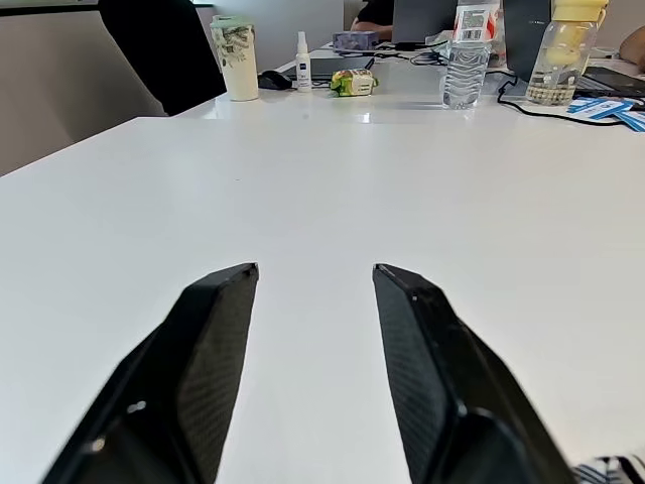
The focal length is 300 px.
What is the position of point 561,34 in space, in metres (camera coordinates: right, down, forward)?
(0.408, -0.384, 0.517)

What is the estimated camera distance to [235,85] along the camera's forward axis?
0.696 m

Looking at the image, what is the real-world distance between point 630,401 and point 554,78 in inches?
24.42

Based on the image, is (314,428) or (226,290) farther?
(314,428)

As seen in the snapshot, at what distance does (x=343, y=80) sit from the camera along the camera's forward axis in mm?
700

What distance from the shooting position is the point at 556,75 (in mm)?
549

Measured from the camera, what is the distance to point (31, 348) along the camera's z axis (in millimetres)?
202

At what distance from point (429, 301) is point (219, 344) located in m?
0.048

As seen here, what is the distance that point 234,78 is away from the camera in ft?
2.246

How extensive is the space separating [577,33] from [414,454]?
738mm

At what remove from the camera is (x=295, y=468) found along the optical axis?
0.144m

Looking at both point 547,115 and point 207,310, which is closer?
point 207,310

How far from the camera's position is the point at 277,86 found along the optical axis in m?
0.810

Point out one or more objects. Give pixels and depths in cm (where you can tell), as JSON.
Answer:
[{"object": "small spray bottle", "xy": [303, 61], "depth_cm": 73.8}, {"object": "water bottle", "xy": [467, 50]}, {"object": "cup", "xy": [234, 58], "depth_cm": 65.6}]

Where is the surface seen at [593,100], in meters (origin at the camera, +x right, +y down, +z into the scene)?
(0.505, -0.297, 0.568)

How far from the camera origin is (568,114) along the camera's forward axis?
1.742ft

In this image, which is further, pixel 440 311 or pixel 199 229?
pixel 199 229

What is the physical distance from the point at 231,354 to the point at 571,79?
749mm
